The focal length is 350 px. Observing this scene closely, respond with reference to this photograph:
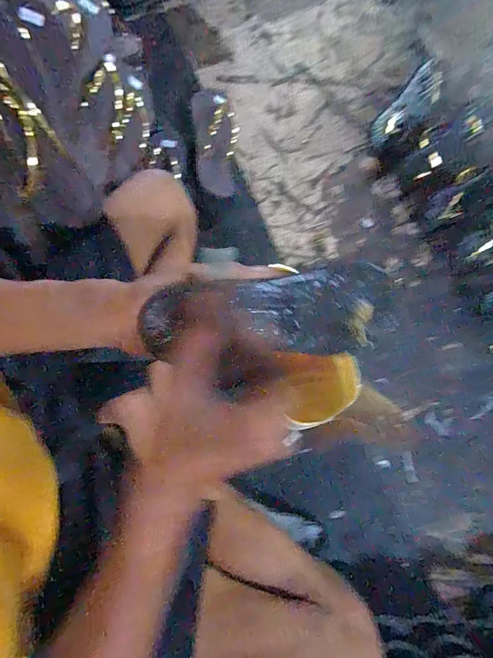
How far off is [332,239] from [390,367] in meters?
0.247

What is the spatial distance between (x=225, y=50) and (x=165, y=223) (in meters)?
0.492

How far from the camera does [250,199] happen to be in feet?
2.156

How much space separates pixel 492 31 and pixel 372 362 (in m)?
0.826

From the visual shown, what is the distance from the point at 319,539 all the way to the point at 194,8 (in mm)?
1042

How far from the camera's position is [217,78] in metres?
0.736

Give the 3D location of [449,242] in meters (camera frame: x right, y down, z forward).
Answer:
(0.358, -0.152, 0.604)

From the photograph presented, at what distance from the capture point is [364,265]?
0.616 m

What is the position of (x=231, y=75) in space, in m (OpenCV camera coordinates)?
(-0.030, -0.522, 0.738)

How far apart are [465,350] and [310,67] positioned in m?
0.643

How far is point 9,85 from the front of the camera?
39.0 cm

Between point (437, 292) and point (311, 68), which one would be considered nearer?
point (437, 292)

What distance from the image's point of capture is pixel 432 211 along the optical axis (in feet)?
2.044

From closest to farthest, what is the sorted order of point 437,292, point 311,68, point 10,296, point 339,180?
point 10,296, point 437,292, point 339,180, point 311,68

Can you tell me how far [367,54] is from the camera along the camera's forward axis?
74.5 centimetres

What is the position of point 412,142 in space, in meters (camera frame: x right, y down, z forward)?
(0.308, -0.343, 0.643)

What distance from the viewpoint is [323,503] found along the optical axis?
48.8 centimetres

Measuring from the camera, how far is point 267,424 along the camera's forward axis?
441mm

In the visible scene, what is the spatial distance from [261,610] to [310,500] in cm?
15.9

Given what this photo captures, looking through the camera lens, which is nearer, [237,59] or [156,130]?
[156,130]

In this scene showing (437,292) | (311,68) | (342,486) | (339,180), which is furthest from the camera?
(311,68)

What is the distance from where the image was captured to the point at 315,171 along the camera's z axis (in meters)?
0.675
